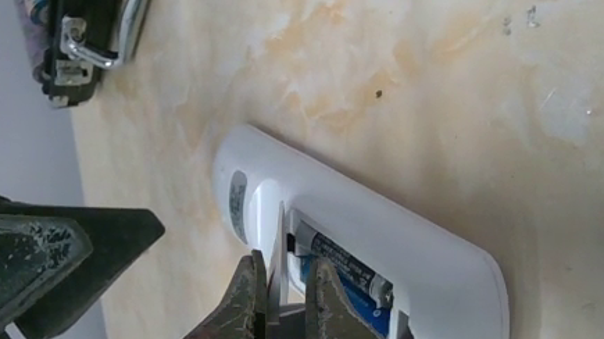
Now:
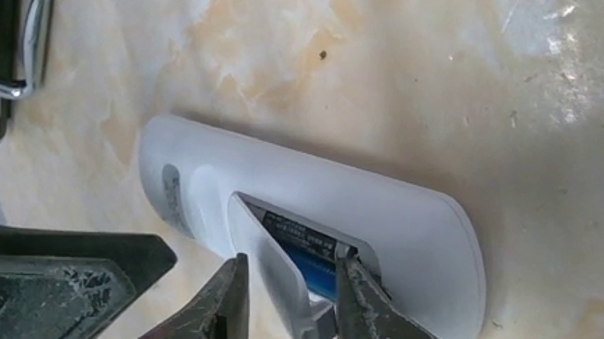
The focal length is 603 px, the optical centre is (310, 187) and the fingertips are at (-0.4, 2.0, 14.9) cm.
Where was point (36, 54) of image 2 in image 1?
[131, 32]
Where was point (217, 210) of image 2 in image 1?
[273, 222]
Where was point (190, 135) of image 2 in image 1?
[261, 147]
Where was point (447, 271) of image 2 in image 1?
[472, 320]
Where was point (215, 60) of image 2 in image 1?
[285, 75]
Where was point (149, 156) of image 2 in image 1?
[223, 159]
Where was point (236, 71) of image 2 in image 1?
[302, 90]
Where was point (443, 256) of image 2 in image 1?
[471, 306]
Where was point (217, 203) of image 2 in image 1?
[274, 215]
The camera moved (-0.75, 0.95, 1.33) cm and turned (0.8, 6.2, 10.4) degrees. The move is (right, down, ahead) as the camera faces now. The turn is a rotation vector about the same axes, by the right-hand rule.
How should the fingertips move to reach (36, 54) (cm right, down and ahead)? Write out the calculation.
In image 1: (131, 32)
Lens distortion: small
Without the rotation = (131, 32) rotated by (-0.8, -6.2, -10.4) degrees = (33, 77)
Parallax in y = 77 − 54 = 23 px
Pixels from centre = 77 − 187 = -110 px
Depth = (focal length × move down − pixels from centre × move ahead) / parallax = (603 × 0.95 − (-110) × 1.33) / 23 = (572.85 − (-146.3)) / 23 = 719.15 / 23 = 31.3 cm
Right of the camera = (x − centre x) × depth / focal length = (36 − 310) × 31.3 / 603 = -14.2 cm
Down from the camera = (y − centre y) × depth / focal length = (54 − 187) × 31.3 / 603 = -6.9 cm
Offset = (right, down, depth) − fingertips = (-14.2, -6.9, 31.3) − (-0.4, 2.0, 14.9) = (-13.8, -8.9, 16.4) cm
Would closing now pinch that exact spot? no
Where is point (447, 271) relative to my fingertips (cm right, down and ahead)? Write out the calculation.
In image 1: (472, 320)
Lens distortion: small
Without the rotation = (472, 320) rotated by (-0.8, -6.2, -10.4) degrees = (426, 300)
Parallax in y = 300 − 271 = 29 px
Pixels from centre = 300 − 187 = 113 px
Depth = (focal length × move down − pixels from centre × move ahead) / parallax = (603 × 0.95 − 113 × 1.33) / 29 = (572.85 − 150.29) / 29 = 422.56 / 29 = 14.6 cm
Right of the camera = (x − centre x) × depth / focal length = (447 − 310) × 14.6 / 603 = 3.3 cm
Down from the camera = (y − centre y) × depth / focal length = (271 − 187) × 14.6 / 603 = 2.0 cm
Offset = (right, down, depth) − fingertips = (3.3, 2.0, 14.6) − (-0.4, 2.0, 14.9) = (3.7, 0.0, -0.3) cm
Would closing now pinch that exact spot? maybe
